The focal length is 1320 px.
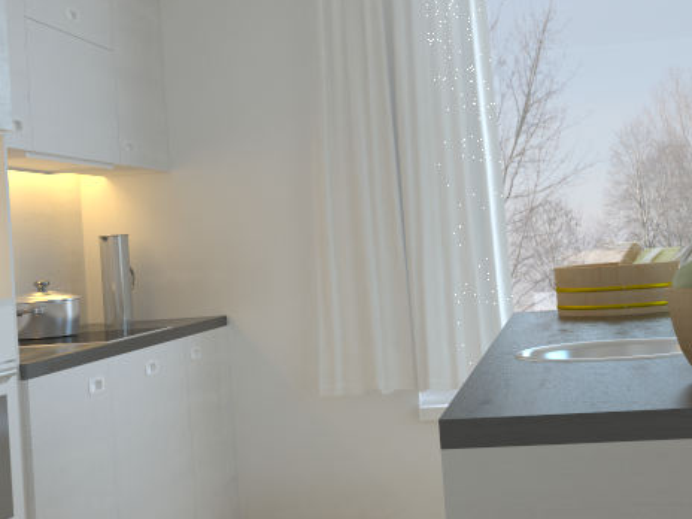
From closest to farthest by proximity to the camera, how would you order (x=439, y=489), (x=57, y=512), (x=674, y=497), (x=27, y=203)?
(x=674, y=497) < (x=57, y=512) < (x=27, y=203) < (x=439, y=489)

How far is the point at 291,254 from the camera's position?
5.32 m

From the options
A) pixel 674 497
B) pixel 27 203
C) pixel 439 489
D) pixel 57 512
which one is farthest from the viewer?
pixel 439 489

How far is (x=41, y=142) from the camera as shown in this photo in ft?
13.4

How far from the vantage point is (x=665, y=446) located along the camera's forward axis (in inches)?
68.4

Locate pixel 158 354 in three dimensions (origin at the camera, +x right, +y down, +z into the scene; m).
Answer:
(-0.63, 0.32, 4.47)

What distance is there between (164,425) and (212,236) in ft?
3.61

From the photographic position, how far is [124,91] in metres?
4.90

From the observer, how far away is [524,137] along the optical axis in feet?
17.2

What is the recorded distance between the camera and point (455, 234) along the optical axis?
511 centimetres

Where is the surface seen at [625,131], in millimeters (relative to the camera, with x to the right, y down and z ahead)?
(1098, -502, 5177)

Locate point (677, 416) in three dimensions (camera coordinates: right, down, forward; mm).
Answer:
(431, 204, 1735)

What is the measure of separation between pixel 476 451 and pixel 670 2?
3.75m

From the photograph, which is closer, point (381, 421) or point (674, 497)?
point (674, 497)

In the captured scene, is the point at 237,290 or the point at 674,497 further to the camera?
the point at 237,290

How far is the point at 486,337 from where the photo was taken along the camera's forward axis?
5123mm

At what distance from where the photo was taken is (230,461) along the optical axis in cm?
528

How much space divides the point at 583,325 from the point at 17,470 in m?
1.47

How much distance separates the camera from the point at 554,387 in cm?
207

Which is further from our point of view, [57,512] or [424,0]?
[424,0]

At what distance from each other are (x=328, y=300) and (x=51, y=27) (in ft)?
5.28

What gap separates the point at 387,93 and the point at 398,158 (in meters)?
0.26

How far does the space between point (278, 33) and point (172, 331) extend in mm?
1389
